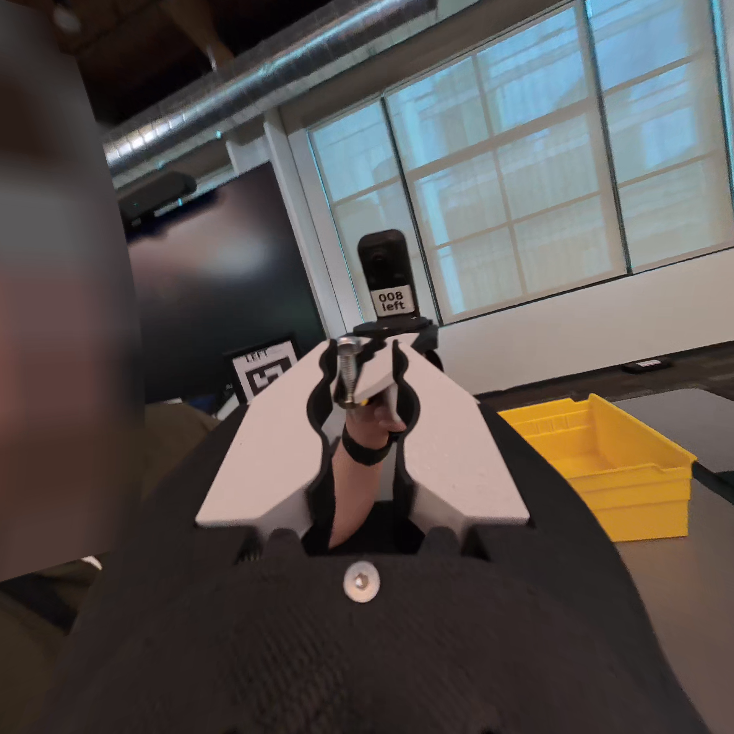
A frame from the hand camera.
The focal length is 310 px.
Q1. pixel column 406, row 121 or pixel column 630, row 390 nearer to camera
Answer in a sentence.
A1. Comparing how far pixel column 406, row 121 and pixel column 630, row 390 are from the camera, the nearer is pixel column 630, row 390.

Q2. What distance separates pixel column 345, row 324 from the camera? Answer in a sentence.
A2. The estimated depth of pixel column 345, row 324 from the camera is 9.9 feet.

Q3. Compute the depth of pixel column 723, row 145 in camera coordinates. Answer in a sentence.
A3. Pixel column 723, row 145 appears at a camera distance of 7.4 feet.

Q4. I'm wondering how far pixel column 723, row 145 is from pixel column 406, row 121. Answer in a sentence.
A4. Taking depth into account, pixel column 406, row 121 and pixel column 723, row 145 are 7.7 feet apart.

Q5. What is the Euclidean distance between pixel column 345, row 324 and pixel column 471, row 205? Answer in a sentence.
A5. The segment joining pixel column 345, row 324 and pixel column 471, row 205 has a length of 5.0 feet.

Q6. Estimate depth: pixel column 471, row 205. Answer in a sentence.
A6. From where the picture was taken, pixel column 471, row 205 is about 8.8 feet away.

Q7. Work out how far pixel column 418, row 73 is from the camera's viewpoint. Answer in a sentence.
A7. Relative to the camera, pixel column 418, row 73 sits at a depth of 8.3 feet.

